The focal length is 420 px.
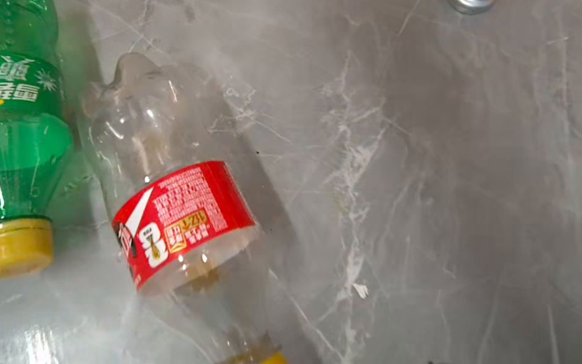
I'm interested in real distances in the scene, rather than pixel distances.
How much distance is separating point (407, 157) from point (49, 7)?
0.225 m

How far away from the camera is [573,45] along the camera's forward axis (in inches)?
11.76

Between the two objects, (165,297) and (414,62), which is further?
(414,62)

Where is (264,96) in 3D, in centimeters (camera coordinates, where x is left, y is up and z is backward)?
(1.8, 5.0, -25.6)

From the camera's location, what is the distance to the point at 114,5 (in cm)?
26.5

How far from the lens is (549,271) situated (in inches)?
9.65

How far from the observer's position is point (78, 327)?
19.9 cm

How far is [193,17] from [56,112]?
4.65 inches

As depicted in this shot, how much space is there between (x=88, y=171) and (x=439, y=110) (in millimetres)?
211

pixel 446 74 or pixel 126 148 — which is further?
pixel 446 74

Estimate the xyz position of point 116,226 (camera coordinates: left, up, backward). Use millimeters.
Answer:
(76, -18, -173)

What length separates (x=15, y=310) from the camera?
0.646ft

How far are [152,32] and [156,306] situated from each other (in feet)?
0.533

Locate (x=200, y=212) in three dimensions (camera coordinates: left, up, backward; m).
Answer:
(0.037, -0.011, -0.166)

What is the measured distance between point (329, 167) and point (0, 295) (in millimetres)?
187

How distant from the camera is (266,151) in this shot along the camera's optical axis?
245 millimetres

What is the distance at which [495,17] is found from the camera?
0.299 m

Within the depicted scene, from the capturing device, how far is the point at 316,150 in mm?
249

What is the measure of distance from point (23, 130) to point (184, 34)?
0.409 feet

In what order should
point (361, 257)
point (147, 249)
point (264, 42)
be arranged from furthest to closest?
point (264, 42) → point (361, 257) → point (147, 249)

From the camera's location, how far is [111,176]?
0.181 meters

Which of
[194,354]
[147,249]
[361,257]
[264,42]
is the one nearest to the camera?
[147,249]
